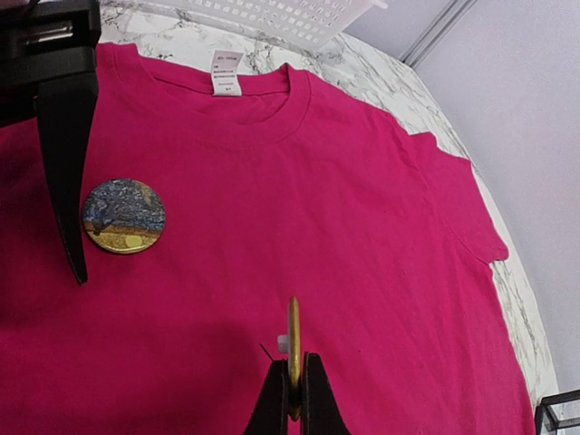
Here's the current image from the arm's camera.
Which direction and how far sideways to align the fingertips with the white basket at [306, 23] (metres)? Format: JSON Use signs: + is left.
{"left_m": -0.028}

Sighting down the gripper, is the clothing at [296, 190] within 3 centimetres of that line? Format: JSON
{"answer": true}

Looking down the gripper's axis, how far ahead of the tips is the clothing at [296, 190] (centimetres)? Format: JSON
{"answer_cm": 13.8}

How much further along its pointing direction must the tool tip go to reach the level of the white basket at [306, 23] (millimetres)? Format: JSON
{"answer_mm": 315}

